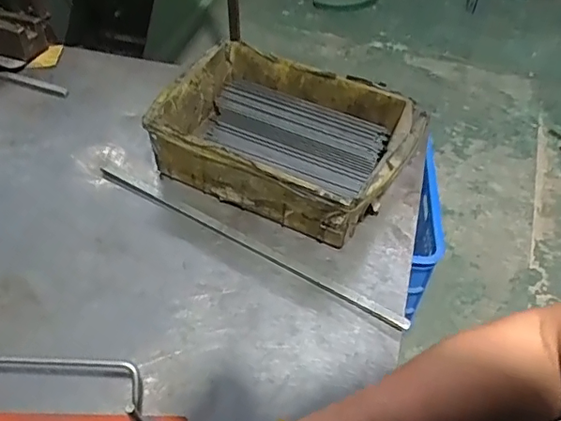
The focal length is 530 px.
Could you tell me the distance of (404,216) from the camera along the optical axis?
1.841 feet

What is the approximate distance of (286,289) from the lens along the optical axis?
19.59 inches

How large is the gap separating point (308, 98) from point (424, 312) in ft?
2.606

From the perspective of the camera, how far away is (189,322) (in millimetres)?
472

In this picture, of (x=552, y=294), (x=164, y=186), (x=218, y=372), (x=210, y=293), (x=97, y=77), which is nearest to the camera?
(x=218, y=372)

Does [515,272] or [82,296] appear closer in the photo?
[82,296]

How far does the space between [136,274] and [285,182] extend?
167 mm

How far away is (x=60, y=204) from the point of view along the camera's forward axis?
21.97 inches

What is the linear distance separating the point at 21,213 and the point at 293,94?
0.329 meters

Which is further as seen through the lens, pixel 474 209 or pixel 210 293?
pixel 474 209

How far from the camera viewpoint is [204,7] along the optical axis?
217.9 centimetres

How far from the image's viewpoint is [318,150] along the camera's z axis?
0.599 metres

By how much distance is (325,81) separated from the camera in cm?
60.1

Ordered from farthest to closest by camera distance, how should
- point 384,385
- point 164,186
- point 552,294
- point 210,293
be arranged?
1. point 552,294
2. point 164,186
3. point 210,293
4. point 384,385

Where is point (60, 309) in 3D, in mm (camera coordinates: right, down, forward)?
(-197, 88, 474)

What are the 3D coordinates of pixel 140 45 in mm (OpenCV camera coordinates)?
(-532, -624, 2011)

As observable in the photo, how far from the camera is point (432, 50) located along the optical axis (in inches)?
79.88

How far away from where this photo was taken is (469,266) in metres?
1.363

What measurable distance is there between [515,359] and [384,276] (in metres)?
0.190

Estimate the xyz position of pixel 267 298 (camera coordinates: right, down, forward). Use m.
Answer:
(-0.012, 0.081, 0.489)

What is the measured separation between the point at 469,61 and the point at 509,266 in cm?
94.9

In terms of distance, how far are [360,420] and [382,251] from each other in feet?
0.750

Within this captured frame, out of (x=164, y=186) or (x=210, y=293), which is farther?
(x=164, y=186)
